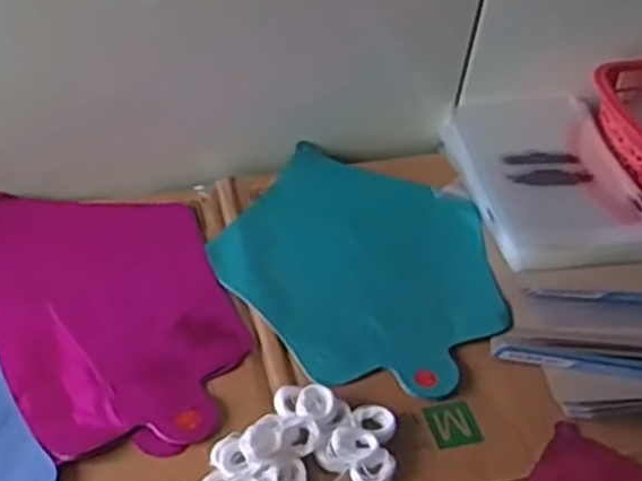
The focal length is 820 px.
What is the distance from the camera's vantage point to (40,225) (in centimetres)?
67.6

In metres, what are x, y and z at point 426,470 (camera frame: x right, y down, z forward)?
(0.070, 0.155, 0.553)

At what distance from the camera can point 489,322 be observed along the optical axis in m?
0.64

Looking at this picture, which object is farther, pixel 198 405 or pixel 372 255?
pixel 372 255

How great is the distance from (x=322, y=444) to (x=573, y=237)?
0.967 ft

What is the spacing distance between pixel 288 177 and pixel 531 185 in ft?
0.70

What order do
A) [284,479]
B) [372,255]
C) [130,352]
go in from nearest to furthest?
[284,479]
[130,352]
[372,255]

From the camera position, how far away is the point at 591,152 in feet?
2.68

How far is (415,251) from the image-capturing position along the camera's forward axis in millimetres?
702

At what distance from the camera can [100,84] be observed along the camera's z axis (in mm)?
705

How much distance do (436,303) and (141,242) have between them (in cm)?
24.7

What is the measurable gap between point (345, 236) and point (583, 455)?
0.26 meters

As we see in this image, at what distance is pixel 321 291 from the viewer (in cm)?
65.6

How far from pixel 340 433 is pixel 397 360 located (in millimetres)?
89

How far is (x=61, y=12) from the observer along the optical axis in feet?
2.20

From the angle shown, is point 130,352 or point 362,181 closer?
point 130,352

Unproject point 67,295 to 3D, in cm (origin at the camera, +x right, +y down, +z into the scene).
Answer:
(-19.8, 4.3, 62.8)

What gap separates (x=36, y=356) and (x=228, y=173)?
27.4 centimetres

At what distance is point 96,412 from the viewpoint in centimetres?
55.4

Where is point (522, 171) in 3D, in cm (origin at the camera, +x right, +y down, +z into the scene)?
(17.5, -6.0, 73.0)

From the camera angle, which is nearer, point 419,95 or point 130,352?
point 130,352

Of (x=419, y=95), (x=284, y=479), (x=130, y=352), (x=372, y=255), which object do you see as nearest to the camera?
(x=284, y=479)

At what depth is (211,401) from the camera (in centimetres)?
57.0
